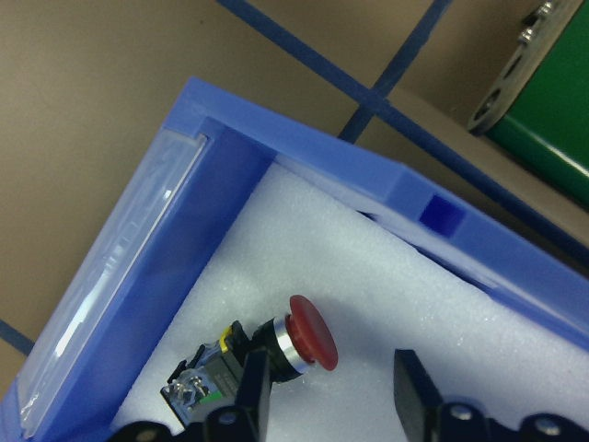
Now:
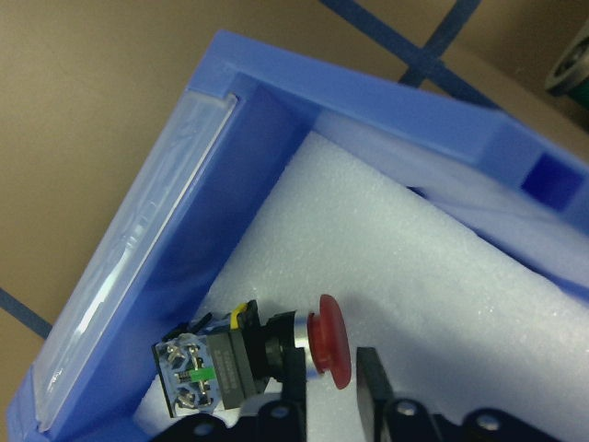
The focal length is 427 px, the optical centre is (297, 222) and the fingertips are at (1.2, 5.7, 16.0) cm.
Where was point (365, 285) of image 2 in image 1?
[323, 297]
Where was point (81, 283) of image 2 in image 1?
[62, 303]
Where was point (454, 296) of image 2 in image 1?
[400, 305]
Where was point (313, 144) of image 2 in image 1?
[275, 173]
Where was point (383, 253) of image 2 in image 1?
[337, 269]
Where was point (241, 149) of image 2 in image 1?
[211, 180]
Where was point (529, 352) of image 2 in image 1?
[466, 353]
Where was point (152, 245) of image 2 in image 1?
[131, 265]
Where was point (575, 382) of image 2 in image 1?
[507, 378]
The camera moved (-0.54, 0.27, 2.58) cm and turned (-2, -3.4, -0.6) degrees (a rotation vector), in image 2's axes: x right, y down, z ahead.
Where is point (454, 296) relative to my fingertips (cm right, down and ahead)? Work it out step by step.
Same point in image 1: (400, 305)
Lens distortion: small
With the camera's turn undone = (400, 305) rotated by (2, 3.4, 0.6) degrees = (426, 292)
Parallax in x = 426 - 454 = -28 px
Pixels from centre = 426 - 297 = 129 px
Depth = (focal length * move right - pixels from centre * move ahead) / parallax = (427 * (-0.54) - 129 * 2.58) / (-28) = (-230.58 - 332.82) / (-28) = -563.4 / (-28) = 20.1 cm
Right of the camera = (x - centre x) * depth / focal length = (454 - 297) * 20.1 / 427 = 7.4 cm
Down from the camera = (y - centre y) * depth / focal length = (296 - 222) * 20.1 / 427 = 3.5 cm
Offset = (right, down, depth) - fingertips = (7.4, 3.5, 20.1) - (1.2, 5.7, 16.0) = (6.2, -2.2, 4.1) cm
Between the fingers? no
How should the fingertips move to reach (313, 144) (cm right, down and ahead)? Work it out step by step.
Same point in image 1: (275, 173)
Lens distortion: small
With the camera's turn undone = (275, 173) rotated by (2, 3.4, 0.6) degrees = (301, 158)
Parallax in y = 158 - 144 = 14 px
Pixels from centre = 158 - 222 = -64 px
Depth = (focal length * move down - pixels from centre * move ahead) / parallax = (427 * 0.27 - (-64) * 2.58) / 14 = (115.29 - (-165.12)) / 14 = 280.41 / 14 = 20.0 cm
Right of the camera = (x - centre x) * depth / focal length = (313 - 297) * 20.0 / 427 = 0.7 cm
Down from the camera = (y - centre y) * depth / focal length = (144 - 222) * 20.0 / 427 = -3.7 cm
Offset = (right, down, depth) - fingertips = (0.7, -3.7, 20.0) - (1.2, 5.7, 16.0) = (-0.5, -9.4, 4.0) cm
Between the fingers? no
